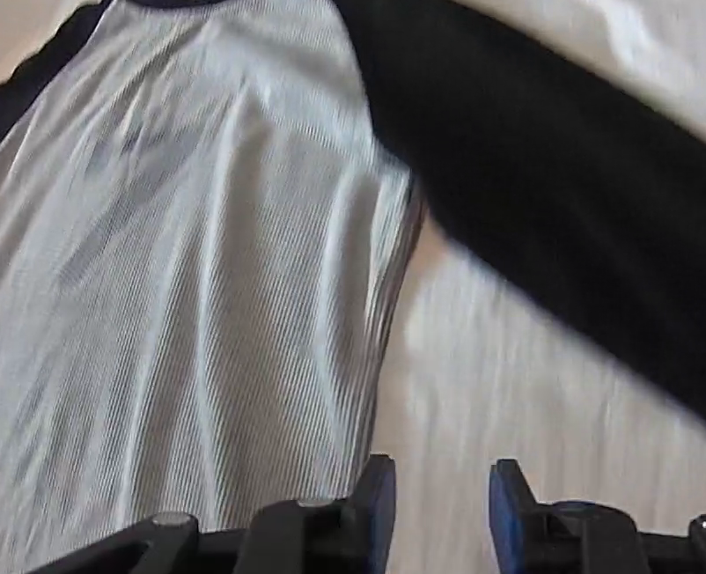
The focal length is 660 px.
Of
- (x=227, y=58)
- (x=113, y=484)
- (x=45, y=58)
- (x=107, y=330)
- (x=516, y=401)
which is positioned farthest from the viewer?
(x=45, y=58)

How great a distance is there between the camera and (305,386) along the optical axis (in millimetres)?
267

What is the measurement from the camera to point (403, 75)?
30.5 centimetres

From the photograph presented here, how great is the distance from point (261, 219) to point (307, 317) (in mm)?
61

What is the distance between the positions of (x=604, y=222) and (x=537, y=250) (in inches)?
1.16

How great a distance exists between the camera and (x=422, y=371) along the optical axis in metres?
0.253

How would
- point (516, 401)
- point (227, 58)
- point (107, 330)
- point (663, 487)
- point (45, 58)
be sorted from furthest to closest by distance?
1. point (45, 58)
2. point (227, 58)
3. point (107, 330)
4. point (516, 401)
5. point (663, 487)

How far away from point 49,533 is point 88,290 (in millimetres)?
129

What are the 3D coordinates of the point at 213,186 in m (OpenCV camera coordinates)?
(-0.073, -0.052, 0.336)

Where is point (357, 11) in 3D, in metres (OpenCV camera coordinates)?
(-0.001, -0.151, 0.341)

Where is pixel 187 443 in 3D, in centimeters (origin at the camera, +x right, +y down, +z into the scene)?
(-7.3, 6.6, 27.4)

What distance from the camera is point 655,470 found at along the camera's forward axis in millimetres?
206

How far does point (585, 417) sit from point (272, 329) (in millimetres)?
136

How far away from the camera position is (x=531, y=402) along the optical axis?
0.232m

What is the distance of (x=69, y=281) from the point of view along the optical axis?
13.63 inches

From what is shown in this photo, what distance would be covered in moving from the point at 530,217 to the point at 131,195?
222 mm

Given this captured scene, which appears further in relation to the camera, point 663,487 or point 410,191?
point 410,191

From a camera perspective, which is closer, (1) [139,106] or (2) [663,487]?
(2) [663,487]

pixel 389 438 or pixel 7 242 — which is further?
pixel 7 242

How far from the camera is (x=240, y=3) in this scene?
401 millimetres

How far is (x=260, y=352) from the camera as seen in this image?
28.1 centimetres

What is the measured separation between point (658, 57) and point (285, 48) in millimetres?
204

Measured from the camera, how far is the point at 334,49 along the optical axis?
13.79 inches
